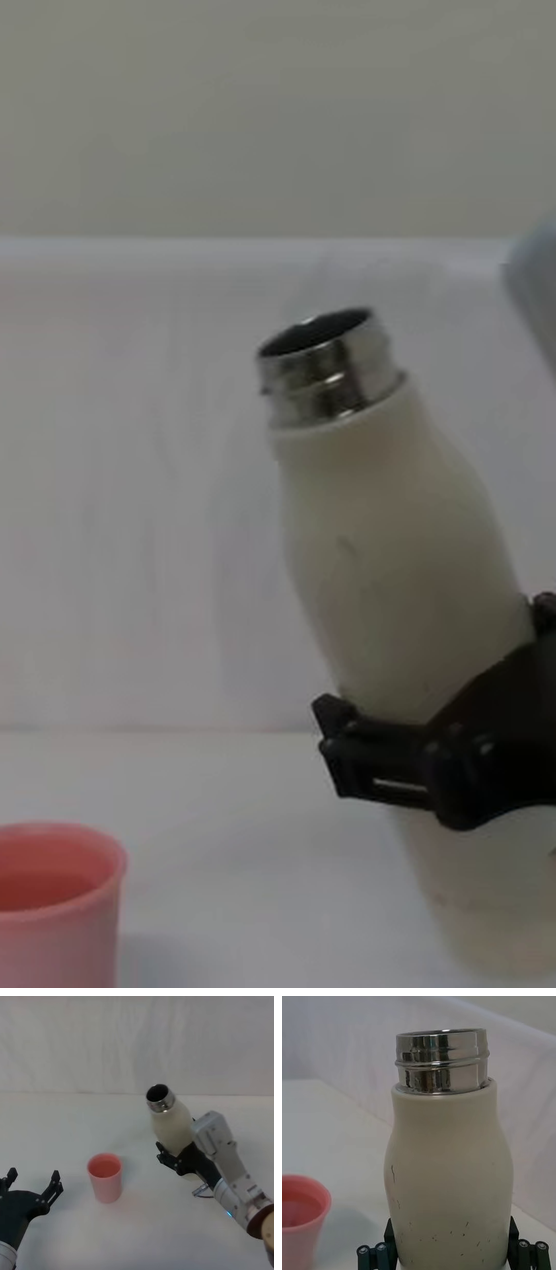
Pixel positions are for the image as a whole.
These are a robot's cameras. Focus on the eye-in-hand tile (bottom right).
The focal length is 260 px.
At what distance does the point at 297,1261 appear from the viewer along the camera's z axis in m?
0.235

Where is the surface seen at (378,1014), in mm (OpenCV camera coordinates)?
(-85, -248, 552)

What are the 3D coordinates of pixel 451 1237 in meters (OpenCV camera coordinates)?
(0.016, 0.050, 0.119)

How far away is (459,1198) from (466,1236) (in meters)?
0.023

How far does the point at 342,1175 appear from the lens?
41.2 cm

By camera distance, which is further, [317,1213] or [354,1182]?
[354,1182]

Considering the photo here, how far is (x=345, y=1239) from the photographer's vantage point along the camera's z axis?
0.307m

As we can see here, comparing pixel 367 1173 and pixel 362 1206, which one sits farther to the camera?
pixel 367 1173

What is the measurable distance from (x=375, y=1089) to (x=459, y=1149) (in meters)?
0.524

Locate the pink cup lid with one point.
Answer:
(285, 1225)

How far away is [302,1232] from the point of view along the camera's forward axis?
21.3 centimetres

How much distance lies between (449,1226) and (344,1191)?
0.295 m

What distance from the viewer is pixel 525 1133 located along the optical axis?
1.432 feet

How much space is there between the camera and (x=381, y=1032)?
22.00 inches

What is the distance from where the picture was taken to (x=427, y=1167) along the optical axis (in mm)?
109

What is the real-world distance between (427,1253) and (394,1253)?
0.030 m

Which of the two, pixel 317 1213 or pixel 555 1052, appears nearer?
pixel 317 1213

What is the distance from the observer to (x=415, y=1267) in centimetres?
13.6

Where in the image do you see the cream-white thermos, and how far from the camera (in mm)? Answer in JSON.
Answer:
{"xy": [449, 1182], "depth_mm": 108}
